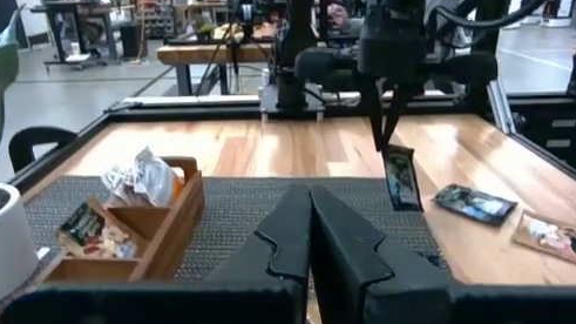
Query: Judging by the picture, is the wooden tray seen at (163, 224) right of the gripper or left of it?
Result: left
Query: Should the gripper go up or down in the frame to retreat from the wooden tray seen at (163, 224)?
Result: up
